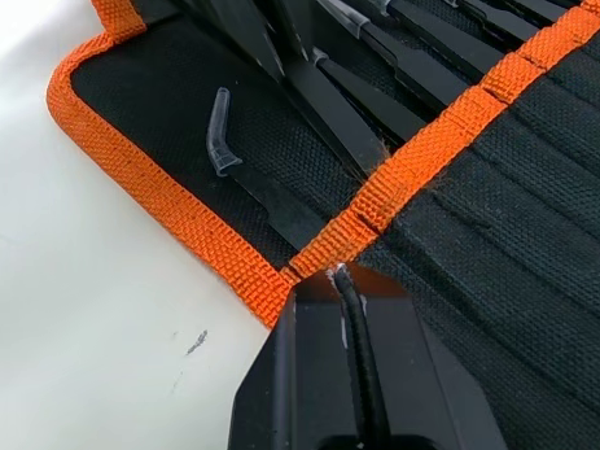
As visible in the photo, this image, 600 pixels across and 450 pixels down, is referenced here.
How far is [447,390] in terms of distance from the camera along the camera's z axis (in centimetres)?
6.3

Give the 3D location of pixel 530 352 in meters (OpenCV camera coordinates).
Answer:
(0.044, 0.024, 0.097)

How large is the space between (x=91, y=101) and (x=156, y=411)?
3.60 inches

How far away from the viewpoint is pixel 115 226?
0.407 ft

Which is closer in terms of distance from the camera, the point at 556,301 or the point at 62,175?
the point at 556,301

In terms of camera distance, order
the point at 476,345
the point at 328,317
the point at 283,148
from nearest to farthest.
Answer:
the point at 328,317
the point at 476,345
the point at 283,148

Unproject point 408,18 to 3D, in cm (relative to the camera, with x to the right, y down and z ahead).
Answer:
(3.1, -5.8, 14.7)

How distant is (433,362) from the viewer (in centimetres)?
6.7

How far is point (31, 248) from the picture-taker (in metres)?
0.123

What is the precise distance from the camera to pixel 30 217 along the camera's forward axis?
128 millimetres

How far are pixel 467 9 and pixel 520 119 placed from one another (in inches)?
1.64

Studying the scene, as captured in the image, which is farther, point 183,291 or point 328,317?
point 183,291

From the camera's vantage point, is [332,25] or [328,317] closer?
[328,317]

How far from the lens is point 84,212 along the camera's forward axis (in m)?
0.127

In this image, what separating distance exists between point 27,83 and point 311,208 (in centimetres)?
9.7

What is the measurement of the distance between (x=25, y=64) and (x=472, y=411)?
0.517 ft

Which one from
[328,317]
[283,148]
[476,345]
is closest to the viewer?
[328,317]

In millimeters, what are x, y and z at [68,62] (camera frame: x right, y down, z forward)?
(-69, -48, 150)

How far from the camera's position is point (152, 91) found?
0.475ft

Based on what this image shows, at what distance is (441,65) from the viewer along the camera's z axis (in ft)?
0.459

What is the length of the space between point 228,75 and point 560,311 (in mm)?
103

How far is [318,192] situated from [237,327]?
0.120ft

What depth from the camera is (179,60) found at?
0.149 metres
